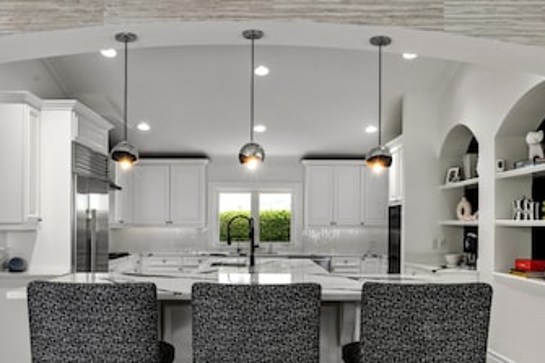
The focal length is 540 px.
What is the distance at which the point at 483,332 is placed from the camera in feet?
6.41

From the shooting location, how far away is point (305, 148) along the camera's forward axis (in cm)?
774

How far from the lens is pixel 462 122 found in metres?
5.23

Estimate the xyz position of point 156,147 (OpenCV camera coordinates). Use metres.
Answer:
(-1.65, -0.47, 7.74)

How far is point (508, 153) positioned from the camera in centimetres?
450

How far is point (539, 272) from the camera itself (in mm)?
4104

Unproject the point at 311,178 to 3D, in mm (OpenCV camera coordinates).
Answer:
(562, -32, 7845)

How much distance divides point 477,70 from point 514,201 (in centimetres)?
127

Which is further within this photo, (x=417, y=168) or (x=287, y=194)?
(x=287, y=194)

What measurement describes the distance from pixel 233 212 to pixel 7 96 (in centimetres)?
413

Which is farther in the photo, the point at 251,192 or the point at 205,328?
the point at 251,192

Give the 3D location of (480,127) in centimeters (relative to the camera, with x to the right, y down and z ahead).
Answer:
(182, -46, 483)

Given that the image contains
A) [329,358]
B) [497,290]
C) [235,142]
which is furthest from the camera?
[235,142]

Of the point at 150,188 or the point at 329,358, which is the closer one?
the point at 329,358

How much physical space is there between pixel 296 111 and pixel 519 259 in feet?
10.8

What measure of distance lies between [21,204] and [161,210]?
11.5ft

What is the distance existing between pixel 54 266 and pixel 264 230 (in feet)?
12.6

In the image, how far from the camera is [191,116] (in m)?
6.89

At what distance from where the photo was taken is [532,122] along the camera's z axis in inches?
172

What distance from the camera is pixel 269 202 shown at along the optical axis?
26.4ft

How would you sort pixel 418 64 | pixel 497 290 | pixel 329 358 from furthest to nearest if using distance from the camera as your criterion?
pixel 418 64, pixel 497 290, pixel 329 358

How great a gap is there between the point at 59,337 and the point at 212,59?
14.1 feet

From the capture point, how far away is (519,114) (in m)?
4.29
